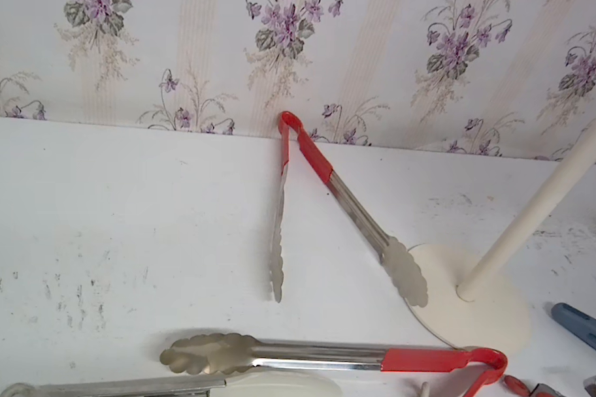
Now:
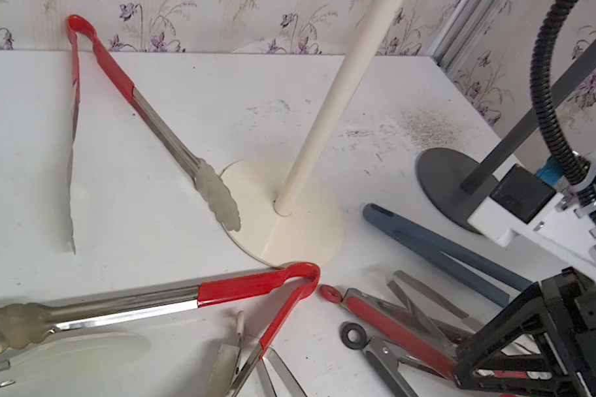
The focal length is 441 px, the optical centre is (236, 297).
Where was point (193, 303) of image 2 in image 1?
[378, 366]
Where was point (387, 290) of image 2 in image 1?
[584, 393]
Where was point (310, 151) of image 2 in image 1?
[509, 240]
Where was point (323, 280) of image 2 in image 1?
[509, 370]
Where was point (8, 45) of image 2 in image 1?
[229, 131]
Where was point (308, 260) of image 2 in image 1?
[494, 347]
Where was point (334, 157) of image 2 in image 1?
[518, 252]
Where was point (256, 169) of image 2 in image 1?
[438, 253]
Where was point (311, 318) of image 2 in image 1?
out of view
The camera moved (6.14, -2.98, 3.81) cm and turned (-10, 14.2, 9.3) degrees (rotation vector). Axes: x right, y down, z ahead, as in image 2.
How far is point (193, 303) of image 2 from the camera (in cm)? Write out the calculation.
In image 1: (378, 366)
Lens distortion: small
With the camera's turn undone = (378, 366) rotated by (10, -14.2, -9.3) degrees = (266, 273)
Disparity in x = 266 - 193 = 73 px
Pixels from centre = 266 - 236 = 30 px
Depth = (focal length * move right - pixels from centre * move ahead) / disparity = (441 * 6.14 - 30 * 3.81) / 73 = (2707.74 - 114.3) / 73 = 2593.44 / 73 = 35.5 cm
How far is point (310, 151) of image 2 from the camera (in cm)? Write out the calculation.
In image 1: (509, 240)
Lens distortion: small, but non-square pixels can throw off triangulation
Depth ~ 37.9 cm
